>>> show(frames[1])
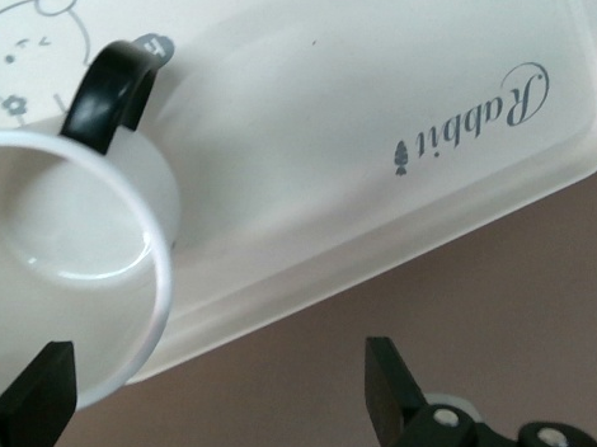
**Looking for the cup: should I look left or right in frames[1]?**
left

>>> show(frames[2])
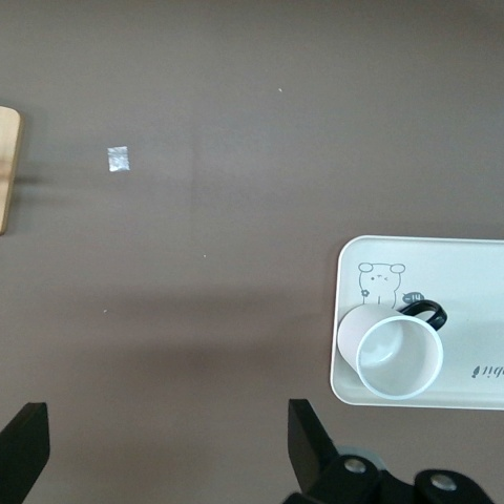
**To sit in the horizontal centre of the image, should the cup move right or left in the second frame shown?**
left

